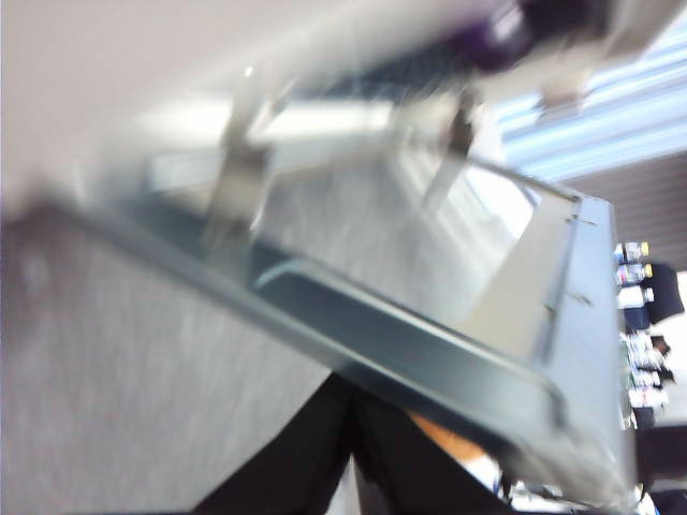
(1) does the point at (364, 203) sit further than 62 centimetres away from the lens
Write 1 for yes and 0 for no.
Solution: 0
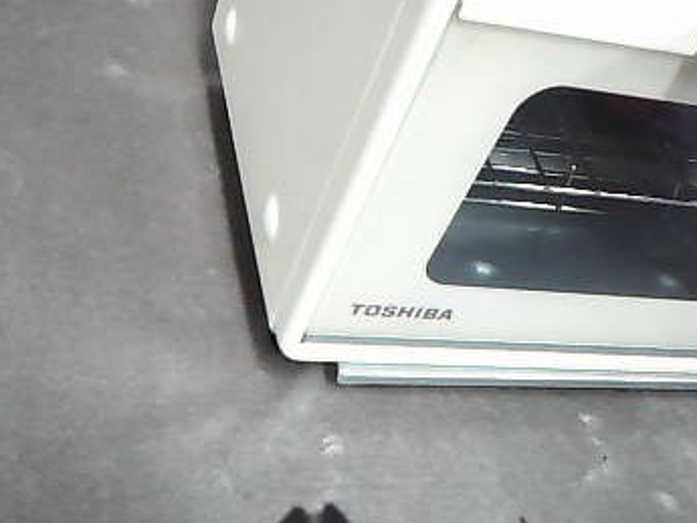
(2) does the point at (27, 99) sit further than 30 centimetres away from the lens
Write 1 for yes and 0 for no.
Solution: 1
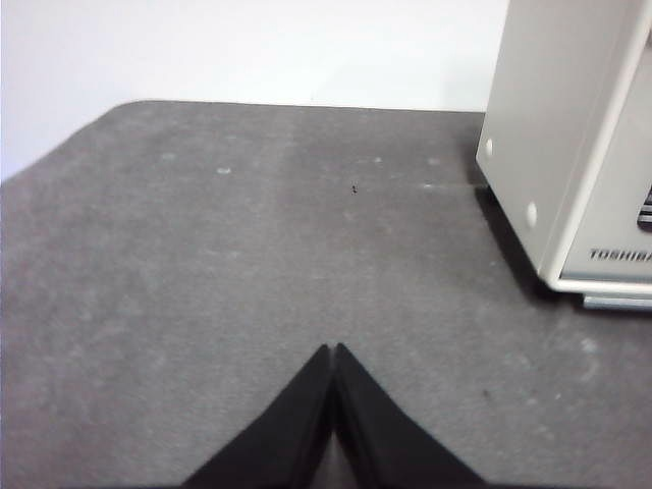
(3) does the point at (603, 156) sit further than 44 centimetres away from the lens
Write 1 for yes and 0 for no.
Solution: 0
